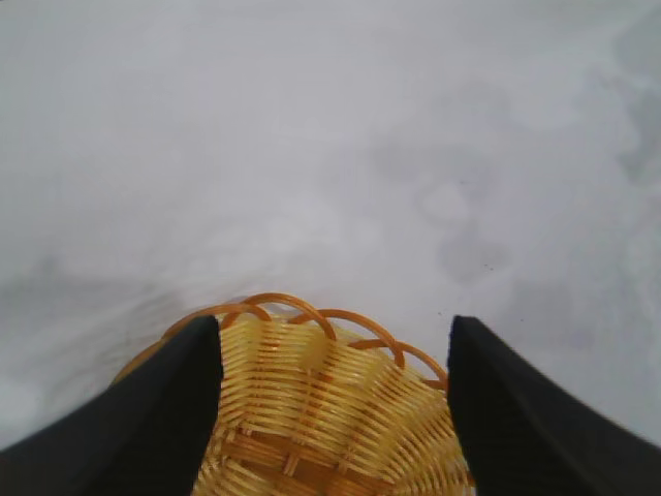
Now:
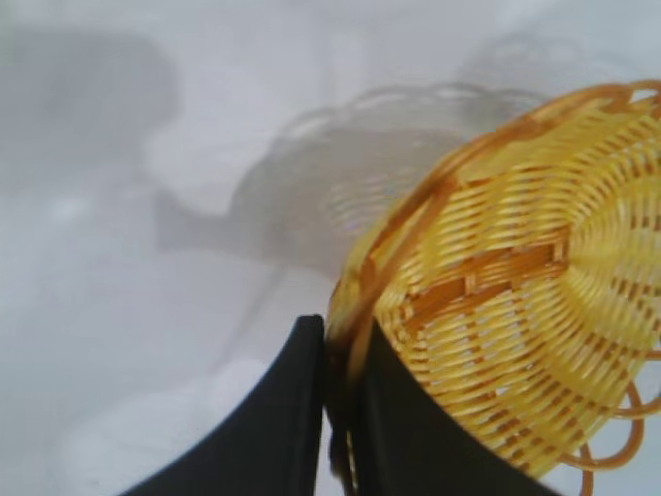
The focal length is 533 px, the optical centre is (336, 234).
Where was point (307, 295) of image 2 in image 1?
hidden
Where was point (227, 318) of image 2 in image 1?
hidden
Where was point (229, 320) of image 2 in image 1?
hidden
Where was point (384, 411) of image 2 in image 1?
on the gripper
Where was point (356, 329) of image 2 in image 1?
on the gripper
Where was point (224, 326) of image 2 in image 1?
hidden
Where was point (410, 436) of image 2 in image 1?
on the gripper
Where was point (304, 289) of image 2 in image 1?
hidden
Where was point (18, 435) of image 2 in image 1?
out of view
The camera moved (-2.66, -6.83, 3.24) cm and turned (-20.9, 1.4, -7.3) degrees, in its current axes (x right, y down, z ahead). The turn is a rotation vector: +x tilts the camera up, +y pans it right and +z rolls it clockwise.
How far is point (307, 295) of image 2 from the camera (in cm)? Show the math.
Same point in image 1: hidden, so can't triangulate
Estimated depth ≈ 22.9 cm
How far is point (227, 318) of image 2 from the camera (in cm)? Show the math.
Same point in image 1: hidden, so can't triangulate
Estimated depth ≈ 22.1 cm
